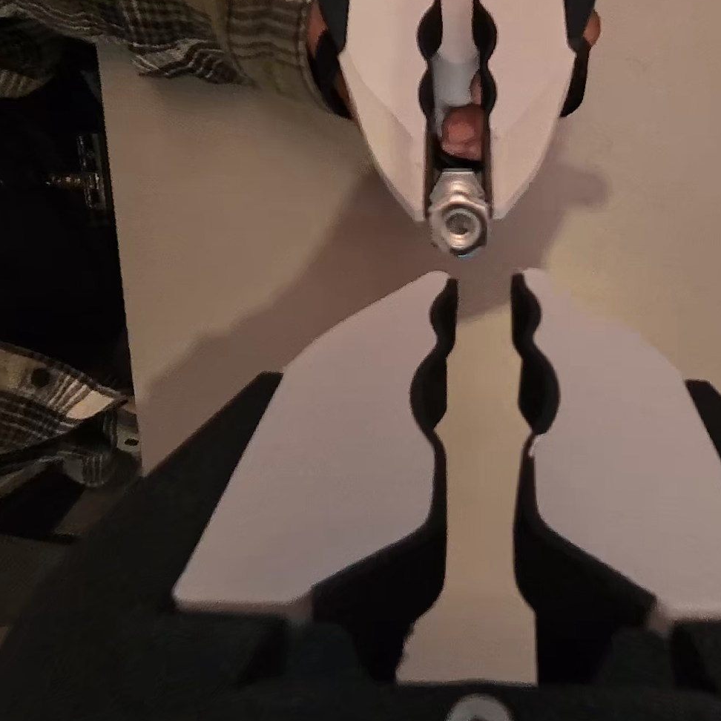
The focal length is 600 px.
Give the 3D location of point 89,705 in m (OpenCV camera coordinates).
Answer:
(-0.023, 0.031, 0.063)

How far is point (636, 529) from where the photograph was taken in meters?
0.067

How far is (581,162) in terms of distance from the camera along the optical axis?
331mm

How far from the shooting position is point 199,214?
405 millimetres

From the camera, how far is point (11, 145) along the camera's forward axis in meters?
0.448

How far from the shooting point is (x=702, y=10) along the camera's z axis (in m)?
0.288

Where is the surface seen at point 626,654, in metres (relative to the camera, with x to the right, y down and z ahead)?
(0.026, 0.028, 0.056)

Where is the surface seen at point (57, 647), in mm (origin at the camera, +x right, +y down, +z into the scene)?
(-28, 27, 68)

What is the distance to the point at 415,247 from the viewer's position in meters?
0.375

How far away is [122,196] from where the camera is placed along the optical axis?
1.361 feet

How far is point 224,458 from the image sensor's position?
0.281ft

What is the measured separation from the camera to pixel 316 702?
5.5 centimetres
